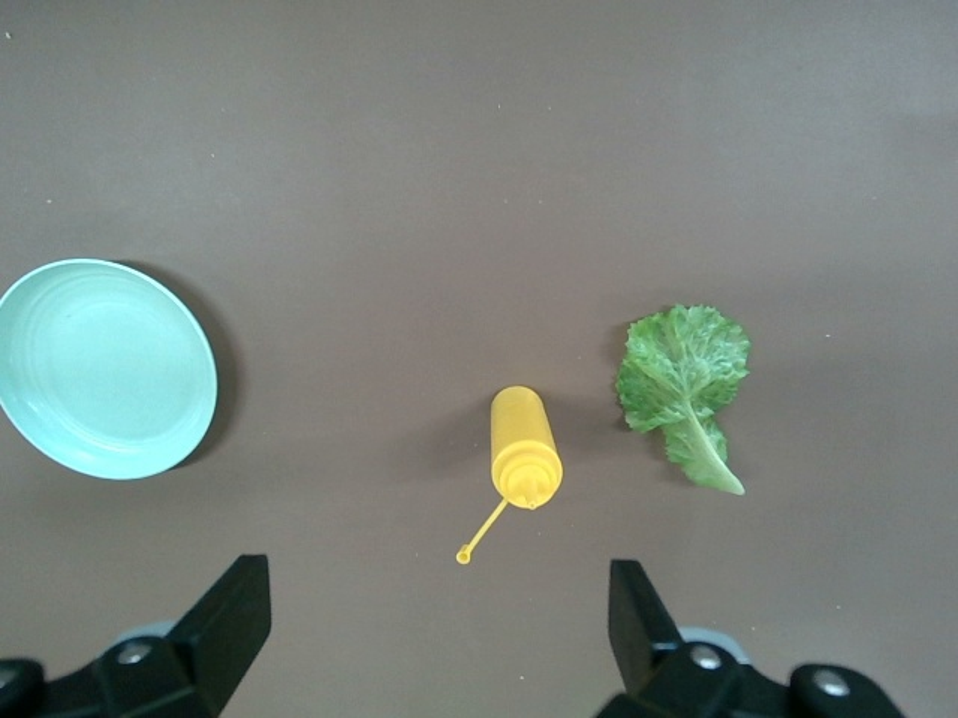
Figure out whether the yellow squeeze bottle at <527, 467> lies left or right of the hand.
right
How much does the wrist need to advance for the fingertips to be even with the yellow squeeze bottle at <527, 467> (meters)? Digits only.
0.214
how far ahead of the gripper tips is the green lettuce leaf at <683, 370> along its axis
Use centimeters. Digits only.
33.2
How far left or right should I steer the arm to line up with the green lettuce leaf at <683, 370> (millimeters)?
185 to the right
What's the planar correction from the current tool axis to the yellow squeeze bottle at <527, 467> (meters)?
0.042 to the right / 0.035 down
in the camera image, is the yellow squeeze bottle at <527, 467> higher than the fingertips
yes
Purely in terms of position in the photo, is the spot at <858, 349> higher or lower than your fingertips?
higher
